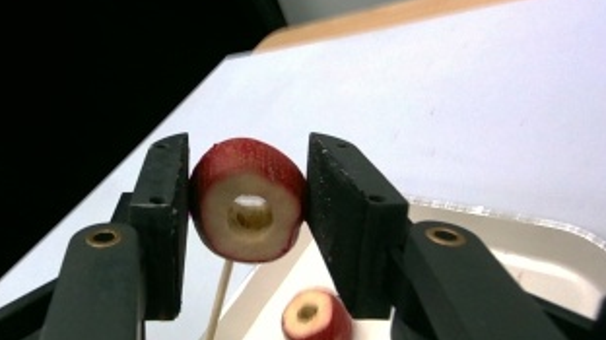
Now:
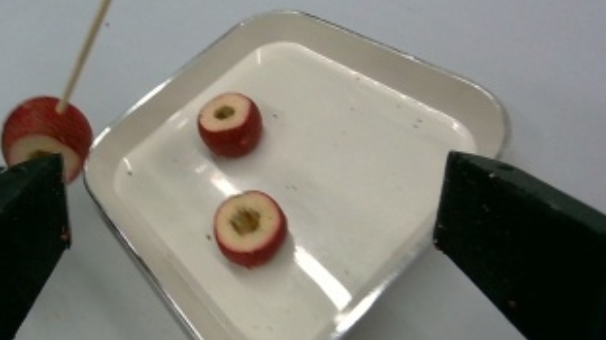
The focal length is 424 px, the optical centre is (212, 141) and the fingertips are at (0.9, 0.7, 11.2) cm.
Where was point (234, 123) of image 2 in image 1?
[319, 325]
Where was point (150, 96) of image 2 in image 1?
[235, 297]
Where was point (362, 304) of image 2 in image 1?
out of view
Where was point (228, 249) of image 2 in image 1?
out of view
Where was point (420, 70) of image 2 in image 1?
[496, 223]
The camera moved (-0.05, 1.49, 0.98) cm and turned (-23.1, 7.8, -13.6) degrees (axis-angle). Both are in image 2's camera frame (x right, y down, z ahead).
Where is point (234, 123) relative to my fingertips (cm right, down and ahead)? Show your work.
Same point in image 1: (319, 325)
Lens distortion: small
With the camera's turn undone = (319, 325) rotated by (23.1, -7.8, 13.6) degrees = (230, 154)
Disparity in y = 154 − 123 = 31 px
Pixels from centre = 154 − 141 = 13 px
Depth = (focal length × move down − pixels from centre × move ahead) / disparity = (424 × 1.49 − 13 × 0.98) / 31 = (631.76 − 12.74) / 31 = 619.02 / 31 = 20.0 cm
Right of the camera = (x − centre x) × depth / focal length = (234 − 212) × 20.0 / 424 = 1.0 cm
Down from the camera = (y − centre y) × depth / focal length = (123 − 141) × 20.0 / 424 = -0.8 cm
Offset = (right, down, depth) − fingertips = (1.0, -0.8, 20.0) − (0.9, 0.7, 11.2) = (0.1, -1.5, 8.8) cm
Would closing now pinch that exact spot? no
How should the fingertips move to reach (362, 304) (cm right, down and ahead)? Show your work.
Same point in image 1: out of view, so can't triangulate
Depth by eye ≈ 13.7 cm
Right of the camera = (x − centre x) × depth / focal length = (362 − 212) × 13.7 / 424 = 4.8 cm
Down from the camera = (y − centre y) × depth / focal length = (304 − 141) × 13.7 / 424 = 5.3 cm
Offset = (right, down, depth) − fingertips = (4.8, 5.3, 13.7) − (0.9, 0.7, 11.2) = (3.9, 4.6, 2.5) cm
Would closing now pinch that exact spot? no
